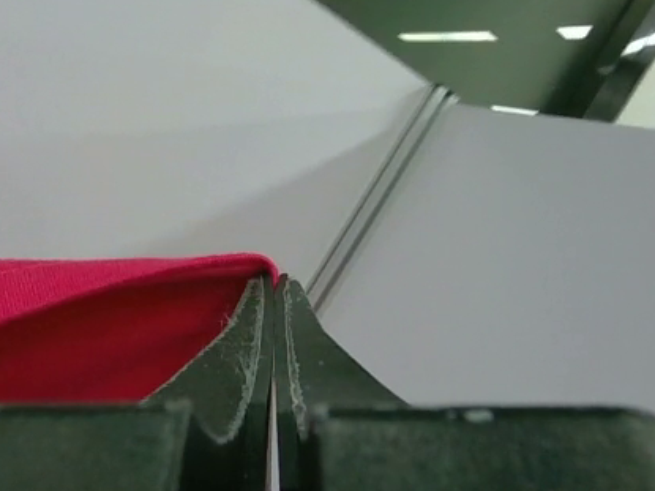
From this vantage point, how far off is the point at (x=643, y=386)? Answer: 47.1 cm
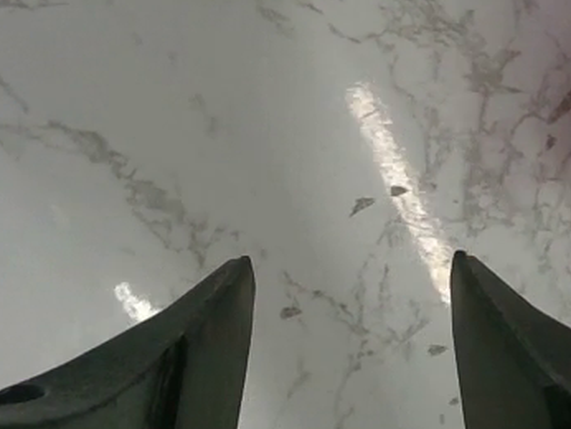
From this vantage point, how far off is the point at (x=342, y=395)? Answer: 33.2 cm
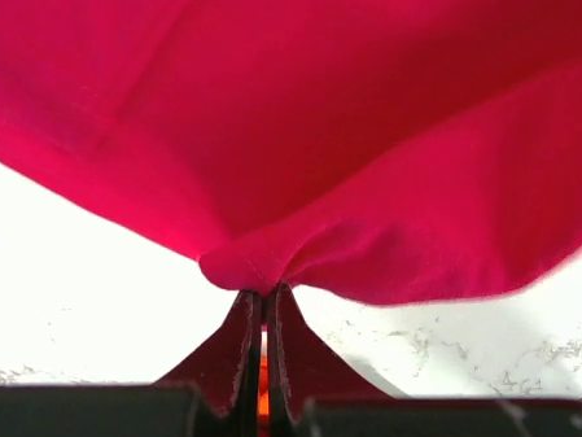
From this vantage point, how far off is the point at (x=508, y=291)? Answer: 26.5 cm
